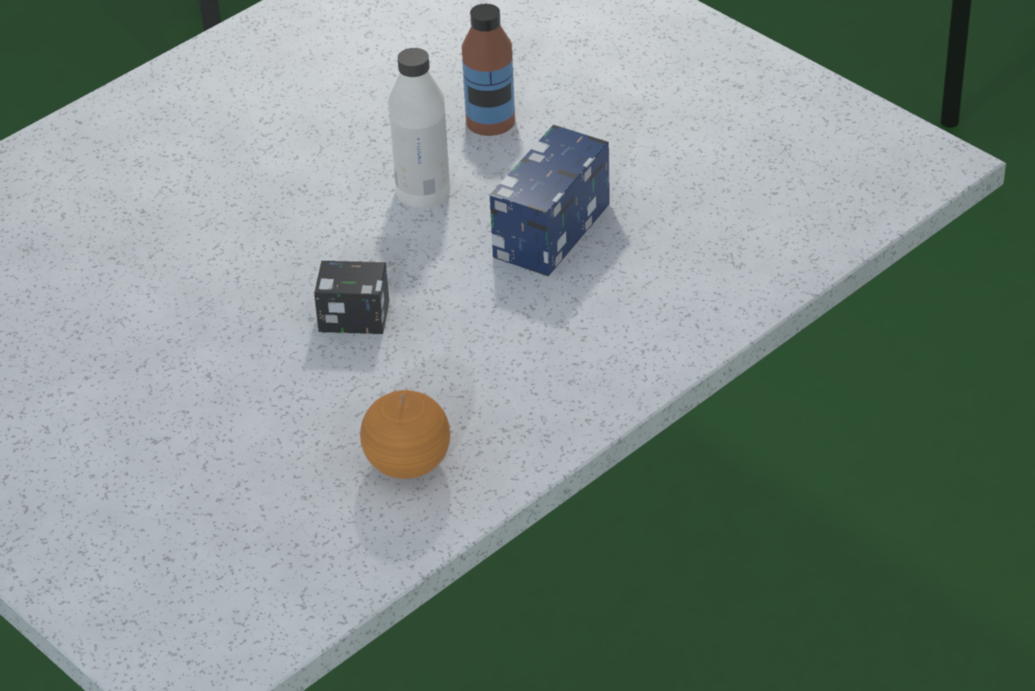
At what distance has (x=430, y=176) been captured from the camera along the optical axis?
7.968 feet

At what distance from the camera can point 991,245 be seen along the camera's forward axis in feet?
11.898

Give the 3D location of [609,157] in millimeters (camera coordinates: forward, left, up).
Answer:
(2502, -92, 188)

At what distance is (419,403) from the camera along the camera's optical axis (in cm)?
214.0

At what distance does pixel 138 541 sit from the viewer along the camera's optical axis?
2.127 meters

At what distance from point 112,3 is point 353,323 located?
6.600ft

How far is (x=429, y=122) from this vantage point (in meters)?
2.387

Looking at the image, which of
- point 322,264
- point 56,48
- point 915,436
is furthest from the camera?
point 56,48

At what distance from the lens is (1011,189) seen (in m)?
3.721

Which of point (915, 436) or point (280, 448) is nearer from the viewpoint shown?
point (280, 448)

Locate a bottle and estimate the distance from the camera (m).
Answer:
(487, 74), 2.483 m

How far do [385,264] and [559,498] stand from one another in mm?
296

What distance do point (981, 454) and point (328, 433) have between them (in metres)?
1.343

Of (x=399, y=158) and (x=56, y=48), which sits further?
(x=56, y=48)

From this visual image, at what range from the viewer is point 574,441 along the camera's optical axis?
220.0cm

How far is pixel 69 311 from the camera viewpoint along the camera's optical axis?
235.4cm

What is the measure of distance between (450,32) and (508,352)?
0.516 metres

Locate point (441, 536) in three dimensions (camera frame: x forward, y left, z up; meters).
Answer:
(2.119, 0.064, -0.162)
